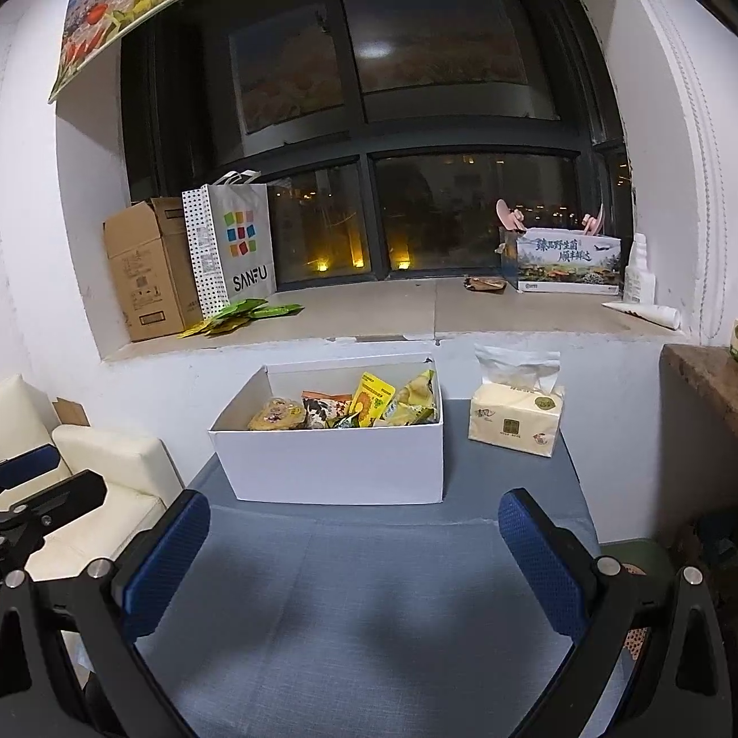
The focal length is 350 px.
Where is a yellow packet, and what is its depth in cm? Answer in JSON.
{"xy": [371, 398], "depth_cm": 50.5}
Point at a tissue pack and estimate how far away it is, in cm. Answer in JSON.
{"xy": [516, 419], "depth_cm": 44.4}
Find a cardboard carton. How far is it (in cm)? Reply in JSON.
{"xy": [147, 250], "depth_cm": 77.6}
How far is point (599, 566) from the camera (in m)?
0.064
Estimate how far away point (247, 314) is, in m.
0.848
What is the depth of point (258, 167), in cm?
98.2
